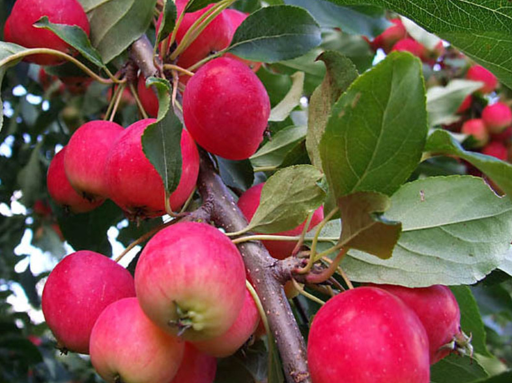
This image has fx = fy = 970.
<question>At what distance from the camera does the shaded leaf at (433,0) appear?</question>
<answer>31.5 cm</answer>
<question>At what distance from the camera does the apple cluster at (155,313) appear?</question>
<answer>26.5 cm</answer>
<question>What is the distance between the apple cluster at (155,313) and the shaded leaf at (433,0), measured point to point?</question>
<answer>13.7 cm</answer>
